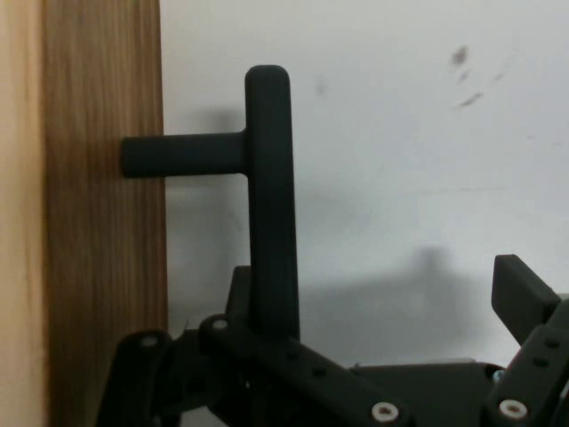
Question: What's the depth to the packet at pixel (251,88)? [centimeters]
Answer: Packet not visible

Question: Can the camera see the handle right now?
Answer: Yes

